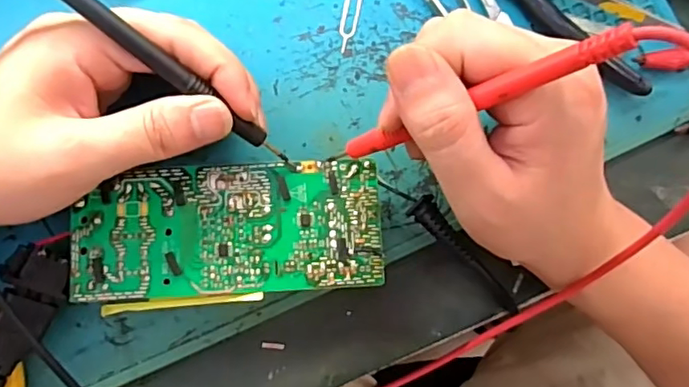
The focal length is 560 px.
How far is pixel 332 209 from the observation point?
24.7 cm

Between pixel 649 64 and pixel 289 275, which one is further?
pixel 649 64

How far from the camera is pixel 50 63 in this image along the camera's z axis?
0.20m

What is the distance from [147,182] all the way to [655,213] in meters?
0.24

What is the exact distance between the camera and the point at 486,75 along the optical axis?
0.606ft

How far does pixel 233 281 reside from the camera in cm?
24.1

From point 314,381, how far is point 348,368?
1.7 centimetres

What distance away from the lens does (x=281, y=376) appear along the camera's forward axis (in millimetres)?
259

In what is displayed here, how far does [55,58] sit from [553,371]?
491mm

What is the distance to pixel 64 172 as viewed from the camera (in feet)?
0.66

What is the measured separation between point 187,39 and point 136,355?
0.475ft

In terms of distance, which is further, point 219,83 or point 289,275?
point 289,275

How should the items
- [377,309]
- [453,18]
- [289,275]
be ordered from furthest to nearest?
[377,309] → [289,275] → [453,18]

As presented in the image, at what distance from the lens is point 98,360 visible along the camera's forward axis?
25.7 cm

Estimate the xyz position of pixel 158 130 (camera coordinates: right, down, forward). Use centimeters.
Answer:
(-7.0, -2.4, 21.2)

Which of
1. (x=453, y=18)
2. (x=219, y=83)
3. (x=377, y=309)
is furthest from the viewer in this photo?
(x=377, y=309)

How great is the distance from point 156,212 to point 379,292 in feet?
0.36

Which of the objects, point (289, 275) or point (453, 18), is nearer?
point (453, 18)

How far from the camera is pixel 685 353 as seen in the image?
227 millimetres

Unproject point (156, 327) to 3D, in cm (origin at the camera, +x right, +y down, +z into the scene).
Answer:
(-8.7, 6.2, 25.9)

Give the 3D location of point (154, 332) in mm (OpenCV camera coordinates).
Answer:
(-88, 65, 259)

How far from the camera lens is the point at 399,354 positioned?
0.860ft

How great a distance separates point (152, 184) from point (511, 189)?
0.498 feet
